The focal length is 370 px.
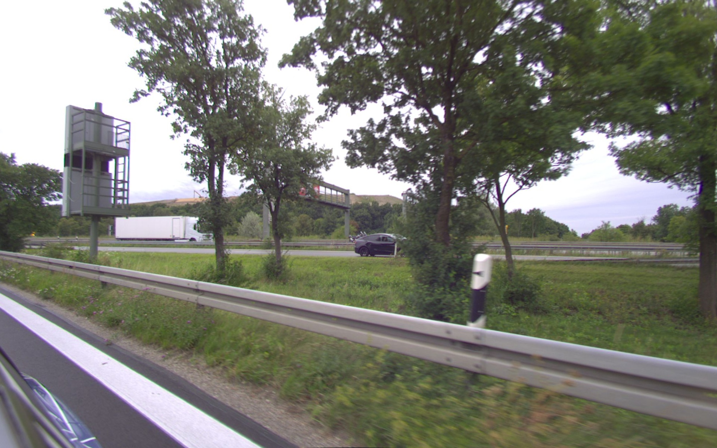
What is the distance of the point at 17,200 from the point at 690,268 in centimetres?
4192

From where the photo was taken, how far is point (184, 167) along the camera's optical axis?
10.9 metres

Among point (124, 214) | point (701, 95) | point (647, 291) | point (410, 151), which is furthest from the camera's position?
point (647, 291)

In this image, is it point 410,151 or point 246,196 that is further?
point 246,196

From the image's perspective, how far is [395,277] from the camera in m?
19.7

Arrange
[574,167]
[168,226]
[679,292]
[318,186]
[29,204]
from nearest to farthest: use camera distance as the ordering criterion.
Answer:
[574,167] < [679,292] < [318,186] < [29,204] < [168,226]

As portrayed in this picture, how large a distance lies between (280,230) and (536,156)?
13.0 m

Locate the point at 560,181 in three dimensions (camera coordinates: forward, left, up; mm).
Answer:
(8085, -4509, 878)

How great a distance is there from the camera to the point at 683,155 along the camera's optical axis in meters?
12.8

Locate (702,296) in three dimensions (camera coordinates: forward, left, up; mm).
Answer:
(14658, -13759, -2840)

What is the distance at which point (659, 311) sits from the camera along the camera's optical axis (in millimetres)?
13878

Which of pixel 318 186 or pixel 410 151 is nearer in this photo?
pixel 410 151

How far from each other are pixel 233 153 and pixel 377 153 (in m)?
8.14

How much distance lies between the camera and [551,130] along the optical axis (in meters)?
5.14

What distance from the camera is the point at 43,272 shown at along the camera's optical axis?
35.8 ft

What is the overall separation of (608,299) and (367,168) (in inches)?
524

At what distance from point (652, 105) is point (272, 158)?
13799 millimetres

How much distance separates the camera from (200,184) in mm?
11124

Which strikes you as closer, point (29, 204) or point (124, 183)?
point (124, 183)

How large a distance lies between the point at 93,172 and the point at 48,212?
24363mm

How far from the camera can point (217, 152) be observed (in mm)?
10852

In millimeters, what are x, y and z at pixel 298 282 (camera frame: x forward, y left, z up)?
(18054, 2639, -2836)

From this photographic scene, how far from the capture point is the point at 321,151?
19.8 metres
